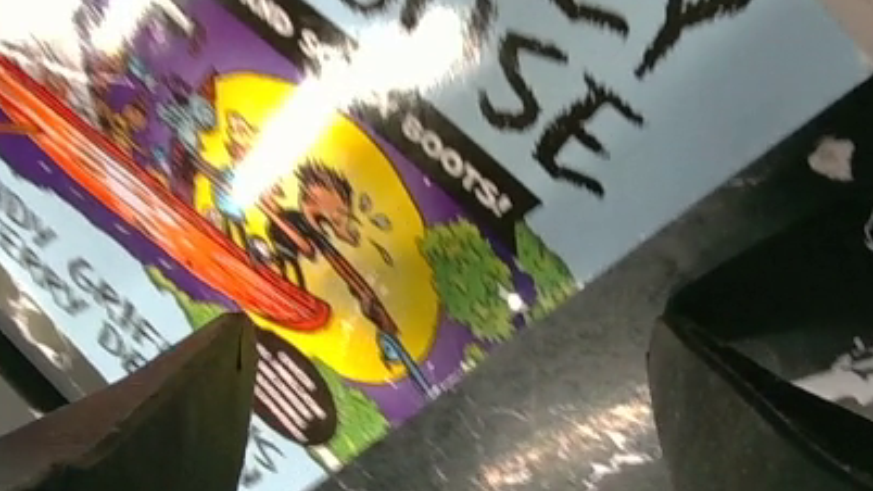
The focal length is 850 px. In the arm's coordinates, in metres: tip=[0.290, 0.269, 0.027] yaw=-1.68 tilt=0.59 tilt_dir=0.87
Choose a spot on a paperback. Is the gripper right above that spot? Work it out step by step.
Paperback: pixel (355, 22)
Spot straight below the gripper: (452, 332)
Offset right in the picture ≈ -0.012 m
Offset up in the picture ≈ 0.056 m
Picture right, in the arm's axes = (cos(yaw), sin(yaw)) = (cos(-1.68), sin(-1.68)) = (-0.109, -0.994)
Picture up, in the arm's axes = (-sin(yaw), cos(yaw)) = (0.994, -0.109)
Move = offset right × picture right + offset up × picture up = -0.012 × (-0.109, -0.994) + 0.056 × (0.994, -0.109) = (0.057, 0.006) m
Goal = tip + move = (0.290, 0.269) + (0.057, 0.006) = (0.347, 0.275) m
Distance to move = √(0.057² + 0.006²) = 0.057 m
Lined up (within 0.02 m)? 0.057 ≥ 0.02, so no
